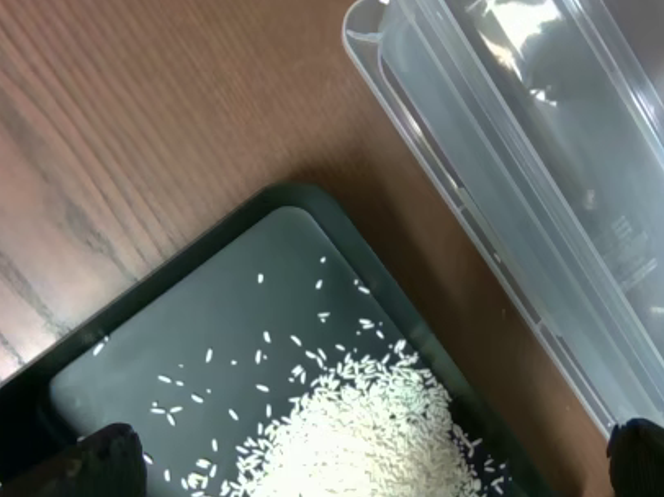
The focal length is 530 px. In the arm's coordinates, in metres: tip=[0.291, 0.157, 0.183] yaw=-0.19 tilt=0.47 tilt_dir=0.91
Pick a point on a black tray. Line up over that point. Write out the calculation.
Black tray: at (44, 407)
Spot straight below the gripper: (289, 313)
Error right in the picture: about -0.120 m
Error up in the picture: about -0.045 m
Picture right, in the arm's axes = (cos(yaw), sin(yaw)) = (cos(-0.19), sin(-0.19)) = (0.982, -0.189)
Picture up, in the arm's axes = (-sin(yaw), cos(yaw)) = (0.189, 0.982)
Move = error right * picture right + error up * picture up = -0.120 * (0.982, -0.189) + (-0.045) * (0.189, 0.982) = (-0.126, -0.022) m
Target = tip + move = (0.291, 0.157) + (-0.126, -0.022) = (0.165, 0.135) m
Distance to move = sqrt((-0.126)^2 + (-0.022)^2) = 0.128 m
Lined up to begin with (within 0.02 m)? 0.128 >= 0.02, so no
